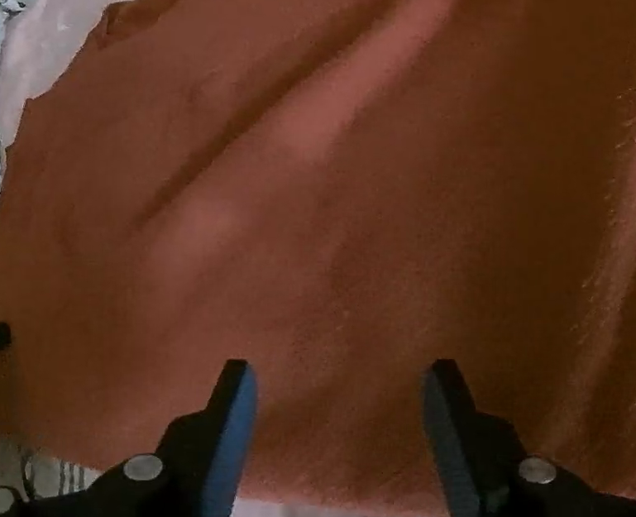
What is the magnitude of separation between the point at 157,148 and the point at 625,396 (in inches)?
9.50

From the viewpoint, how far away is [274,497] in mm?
171

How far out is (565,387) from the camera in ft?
0.406

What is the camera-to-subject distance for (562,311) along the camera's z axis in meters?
0.131

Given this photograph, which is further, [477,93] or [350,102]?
[350,102]

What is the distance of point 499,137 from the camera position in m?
0.160

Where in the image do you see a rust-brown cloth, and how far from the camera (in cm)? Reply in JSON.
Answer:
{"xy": [408, 161], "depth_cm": 18.1}

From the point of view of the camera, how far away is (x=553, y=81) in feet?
0.485

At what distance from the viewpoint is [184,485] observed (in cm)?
7.9

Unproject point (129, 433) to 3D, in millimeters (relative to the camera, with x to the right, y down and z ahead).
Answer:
(-87, 81, 213)

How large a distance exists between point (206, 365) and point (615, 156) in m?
0.169

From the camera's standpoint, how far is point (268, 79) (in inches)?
8.80

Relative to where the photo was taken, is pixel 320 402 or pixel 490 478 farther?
pixel 320 402

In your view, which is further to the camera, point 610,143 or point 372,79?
point 372,79

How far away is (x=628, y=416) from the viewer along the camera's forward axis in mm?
110

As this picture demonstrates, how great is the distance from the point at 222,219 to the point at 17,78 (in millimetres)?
403

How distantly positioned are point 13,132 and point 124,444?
37.7cm

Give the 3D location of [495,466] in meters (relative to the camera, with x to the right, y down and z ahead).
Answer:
(0.031, 0.037, 0.080)
